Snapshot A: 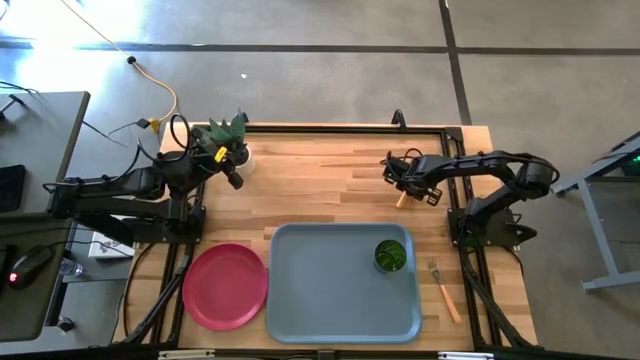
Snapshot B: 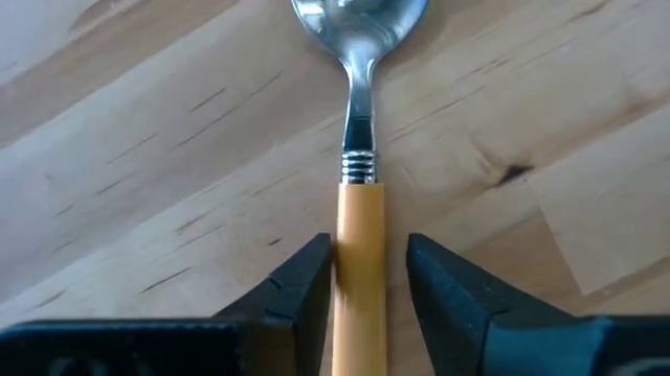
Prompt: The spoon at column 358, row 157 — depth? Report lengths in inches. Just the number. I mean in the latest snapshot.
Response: 3.9

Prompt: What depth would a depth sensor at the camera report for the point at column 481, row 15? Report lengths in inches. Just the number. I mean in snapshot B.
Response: 3.9

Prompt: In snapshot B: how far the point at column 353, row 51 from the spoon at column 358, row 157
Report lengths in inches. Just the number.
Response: 1.2

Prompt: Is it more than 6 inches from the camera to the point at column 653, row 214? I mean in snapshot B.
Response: Nope.

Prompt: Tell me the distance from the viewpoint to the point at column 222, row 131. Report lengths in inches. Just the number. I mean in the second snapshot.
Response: 4.2

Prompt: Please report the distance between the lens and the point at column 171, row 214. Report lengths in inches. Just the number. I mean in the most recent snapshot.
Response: 4.3

